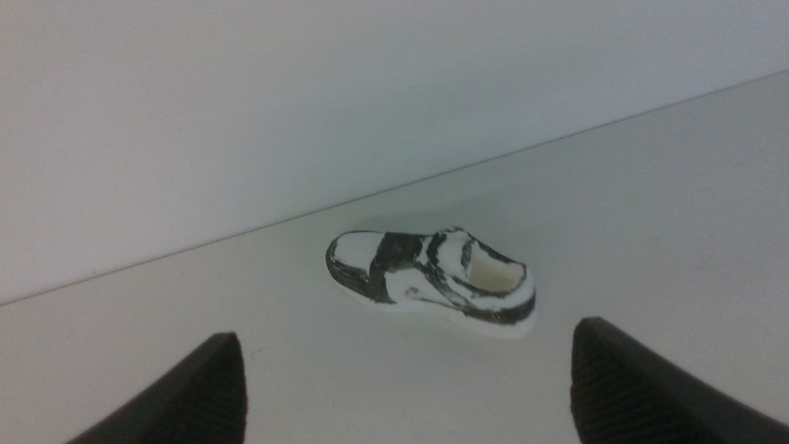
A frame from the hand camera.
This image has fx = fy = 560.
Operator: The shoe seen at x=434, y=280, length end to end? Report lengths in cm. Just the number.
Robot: 16.6
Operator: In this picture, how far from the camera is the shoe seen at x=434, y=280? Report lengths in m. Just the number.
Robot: 0.399
